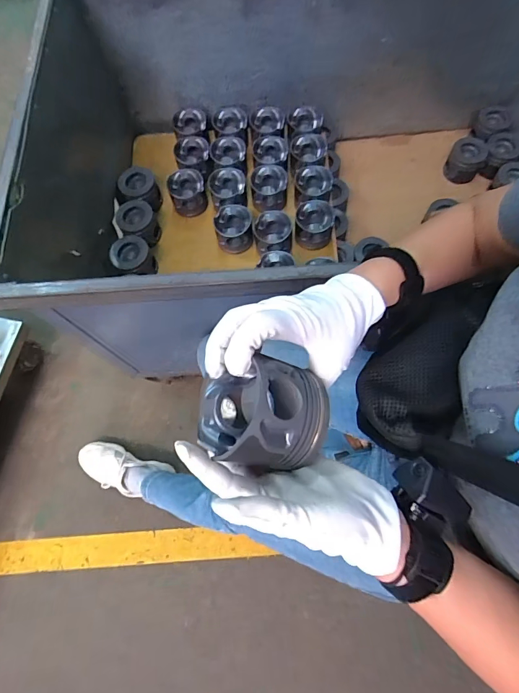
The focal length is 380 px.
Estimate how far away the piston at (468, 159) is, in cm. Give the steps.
Opposite edges: (477, 138), (454, 184)
Physical size ≈ 13.9 cm
Size in pixels = √((477 − 454)² + (184 − 138)²) = 51 px
Distance from the camera = focal length × physical size ÷ size in pixels = 380 × 13.9 ÷ 51 = 103.6 cm
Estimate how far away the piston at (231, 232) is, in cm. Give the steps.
Opposite edges: (233, 204), (233, 254)
Physical size ≈ 11.9 cm
Size in pixels = 254 − 204 = 50 px
Distance from the camera = focal length × physical size ÷ size in pixels = 380 × 11.9 ÷ 50 = 90.4 cm
